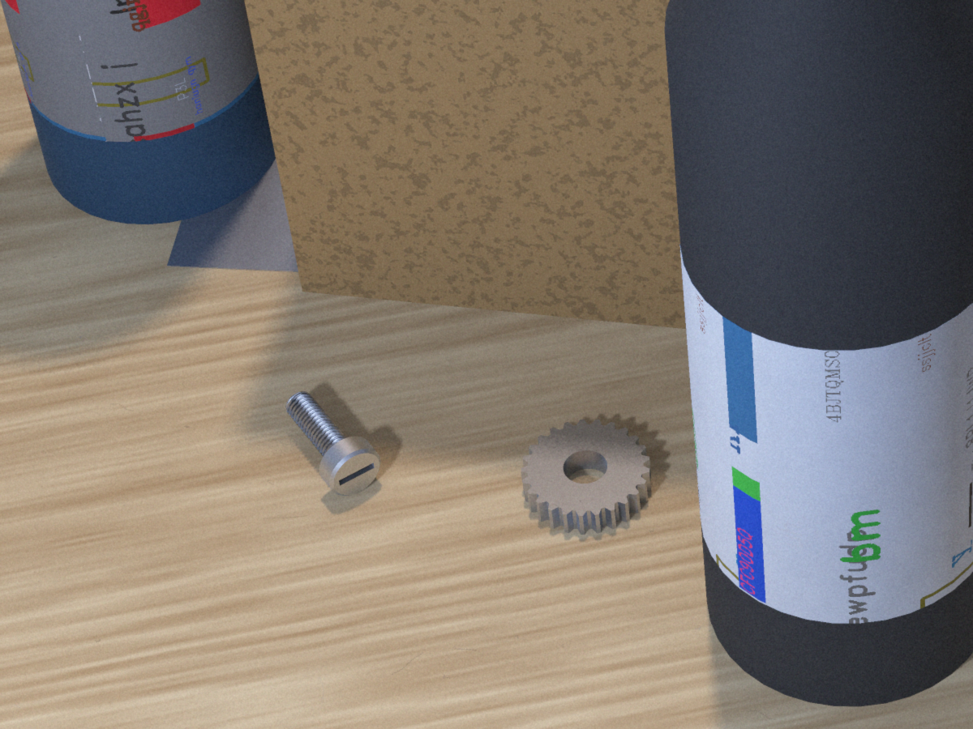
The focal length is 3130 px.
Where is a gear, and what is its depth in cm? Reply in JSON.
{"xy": [590, 497], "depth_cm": 99.2}
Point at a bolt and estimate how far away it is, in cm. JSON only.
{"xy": [337, 451], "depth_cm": 100.4}
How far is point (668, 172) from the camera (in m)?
1.00
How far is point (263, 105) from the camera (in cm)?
111.0
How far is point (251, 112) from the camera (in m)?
1.10
